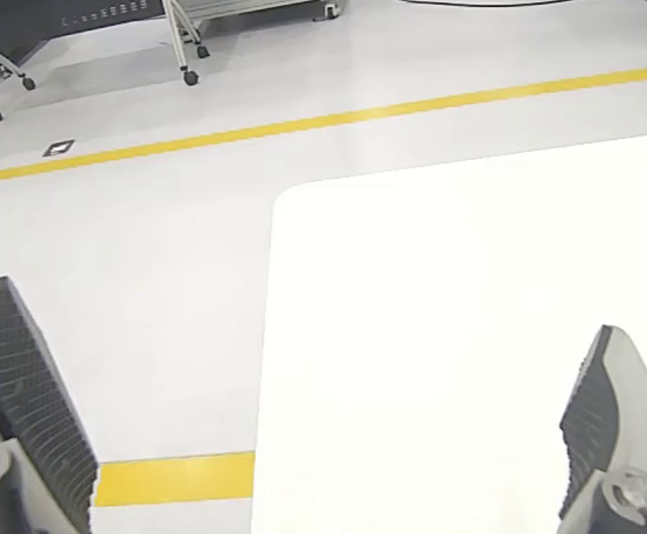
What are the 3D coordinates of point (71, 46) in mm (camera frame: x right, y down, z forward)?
(-1620, -1420, 3614)

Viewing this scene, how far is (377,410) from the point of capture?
33.1 cm

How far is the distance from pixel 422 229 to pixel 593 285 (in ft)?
0.436

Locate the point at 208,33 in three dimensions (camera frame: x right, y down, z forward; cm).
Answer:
(-67.0, -135.8, 330.5)

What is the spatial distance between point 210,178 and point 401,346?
181.6 centimetres

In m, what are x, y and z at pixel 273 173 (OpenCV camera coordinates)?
(-0.177, -0.333, 2.024)

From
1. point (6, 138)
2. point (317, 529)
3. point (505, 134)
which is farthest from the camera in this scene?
point (6, 138)

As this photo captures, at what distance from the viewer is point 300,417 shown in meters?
0.336

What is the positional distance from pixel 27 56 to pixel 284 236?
3959 mm

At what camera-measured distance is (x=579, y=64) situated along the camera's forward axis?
2227mm

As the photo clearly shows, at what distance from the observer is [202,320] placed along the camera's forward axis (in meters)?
1.525

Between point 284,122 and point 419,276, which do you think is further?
point 284,122

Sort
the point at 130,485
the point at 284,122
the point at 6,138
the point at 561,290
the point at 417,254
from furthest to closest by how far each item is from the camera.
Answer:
the point at 6,138
the point at 284,122
the point at 130,485
the point at 417,254
the point at 561,290

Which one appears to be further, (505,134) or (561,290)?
(505,134)

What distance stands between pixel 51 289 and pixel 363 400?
1.668 m

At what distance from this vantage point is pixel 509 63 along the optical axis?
2.337m

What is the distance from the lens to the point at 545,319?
0.363 metres

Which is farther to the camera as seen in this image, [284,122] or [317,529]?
[284,122]

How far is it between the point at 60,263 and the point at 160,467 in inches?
37.16

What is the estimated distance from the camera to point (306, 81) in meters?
2.558

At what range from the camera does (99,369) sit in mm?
1454

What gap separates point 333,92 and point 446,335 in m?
2.202

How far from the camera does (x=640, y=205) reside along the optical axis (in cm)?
43.2
